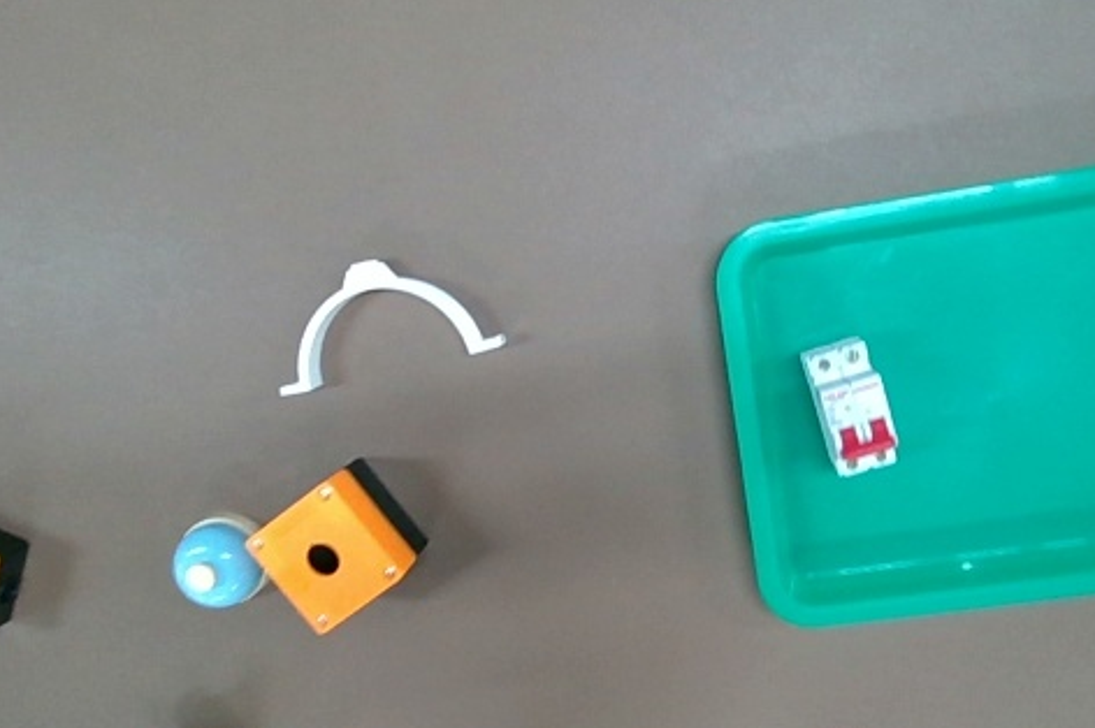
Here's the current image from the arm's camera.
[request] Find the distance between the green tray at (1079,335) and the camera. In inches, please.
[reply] 21.9 inches
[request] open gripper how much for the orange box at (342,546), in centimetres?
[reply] 9.2 centimetres
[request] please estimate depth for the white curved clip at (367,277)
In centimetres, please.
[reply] 56.9 centimetres
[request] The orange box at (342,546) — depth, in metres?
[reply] 0.562 metres
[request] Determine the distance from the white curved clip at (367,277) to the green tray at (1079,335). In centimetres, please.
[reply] 44.8 centimetres
